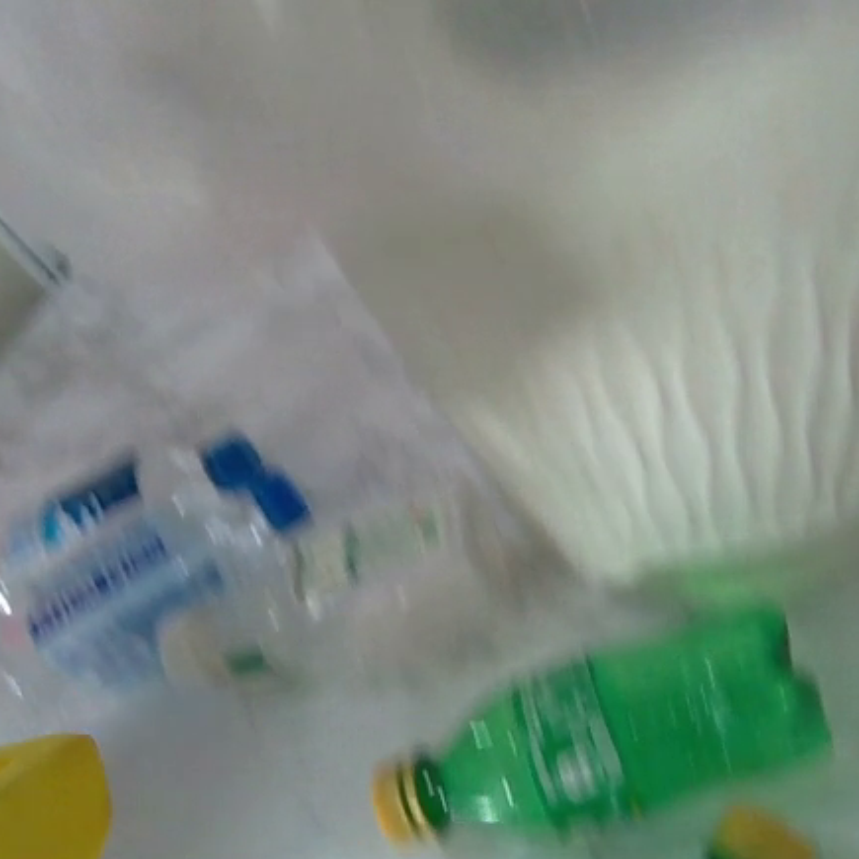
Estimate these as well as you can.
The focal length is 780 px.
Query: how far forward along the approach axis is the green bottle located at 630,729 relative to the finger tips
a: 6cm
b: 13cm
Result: b
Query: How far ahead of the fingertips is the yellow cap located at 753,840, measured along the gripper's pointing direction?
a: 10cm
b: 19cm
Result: a
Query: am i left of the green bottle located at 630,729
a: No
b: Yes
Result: b
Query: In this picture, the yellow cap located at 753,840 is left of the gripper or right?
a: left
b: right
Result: b
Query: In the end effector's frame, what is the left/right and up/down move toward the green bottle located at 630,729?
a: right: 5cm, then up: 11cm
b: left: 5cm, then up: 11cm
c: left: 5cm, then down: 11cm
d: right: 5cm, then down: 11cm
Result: d
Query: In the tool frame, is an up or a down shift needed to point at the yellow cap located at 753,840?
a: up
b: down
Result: b
